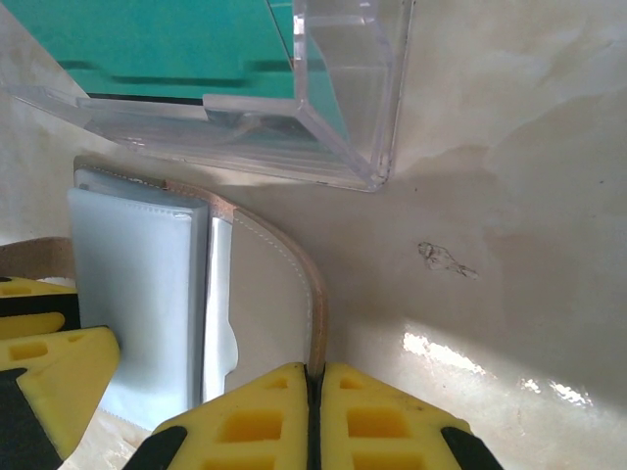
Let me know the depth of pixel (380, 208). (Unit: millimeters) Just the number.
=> 109
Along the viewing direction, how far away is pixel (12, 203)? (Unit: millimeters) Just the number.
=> 211
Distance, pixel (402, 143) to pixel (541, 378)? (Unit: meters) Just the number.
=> 0.071
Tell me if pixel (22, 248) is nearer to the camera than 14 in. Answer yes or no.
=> Yes.
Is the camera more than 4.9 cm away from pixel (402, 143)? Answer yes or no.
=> Yes.
